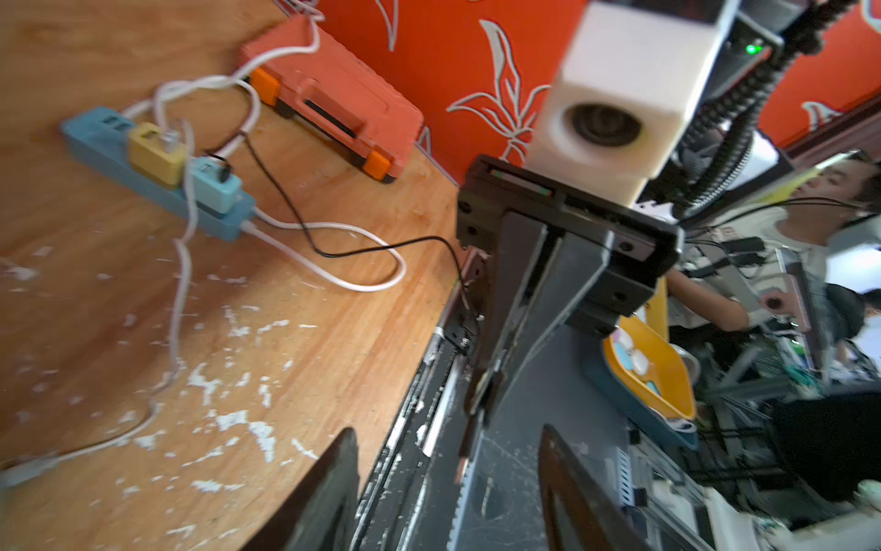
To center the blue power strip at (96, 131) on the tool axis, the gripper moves 34.0cm to the left and 6.2cm up.
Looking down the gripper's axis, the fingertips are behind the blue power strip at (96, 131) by 26.2cm.
